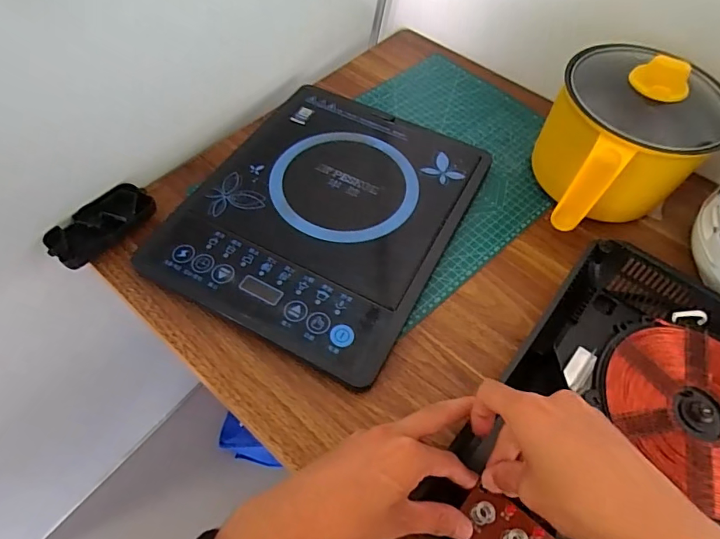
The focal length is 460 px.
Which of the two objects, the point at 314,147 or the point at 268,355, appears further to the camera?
the point at 314,147

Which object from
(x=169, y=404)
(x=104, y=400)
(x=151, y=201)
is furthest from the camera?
(x=169, y=404)

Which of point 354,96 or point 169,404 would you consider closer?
point 354,96

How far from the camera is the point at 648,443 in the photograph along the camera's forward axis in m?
0.364

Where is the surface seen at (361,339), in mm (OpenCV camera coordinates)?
(1, 64, 429)

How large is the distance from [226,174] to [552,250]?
37.9cm

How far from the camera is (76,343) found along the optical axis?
0.714m

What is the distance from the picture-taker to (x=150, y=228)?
19.00 inches

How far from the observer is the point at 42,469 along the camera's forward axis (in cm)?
82.3

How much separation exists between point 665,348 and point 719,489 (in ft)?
0.357

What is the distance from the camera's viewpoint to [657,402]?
37.9 centimetres

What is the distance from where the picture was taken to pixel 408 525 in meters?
0.295

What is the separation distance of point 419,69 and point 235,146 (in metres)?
0.313

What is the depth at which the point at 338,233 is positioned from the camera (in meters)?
0.491

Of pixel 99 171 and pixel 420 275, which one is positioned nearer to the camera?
pixel 420 275

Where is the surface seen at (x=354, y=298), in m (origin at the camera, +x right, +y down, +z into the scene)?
(-0.006, 0.028, 0.454)

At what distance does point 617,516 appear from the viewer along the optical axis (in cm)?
22.6

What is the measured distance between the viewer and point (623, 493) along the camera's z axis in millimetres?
227

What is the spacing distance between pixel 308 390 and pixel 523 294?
0.244 meters

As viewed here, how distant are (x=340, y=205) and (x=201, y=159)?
0.613ft

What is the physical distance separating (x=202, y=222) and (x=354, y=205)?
16.6 cm

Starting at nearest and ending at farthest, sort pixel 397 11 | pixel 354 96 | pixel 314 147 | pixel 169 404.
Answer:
pixel 314 147 < pixel 354 96 < pixel 397 11 < pixel 169 404

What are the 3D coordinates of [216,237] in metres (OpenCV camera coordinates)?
(-0.150, -0.033, 0.479)
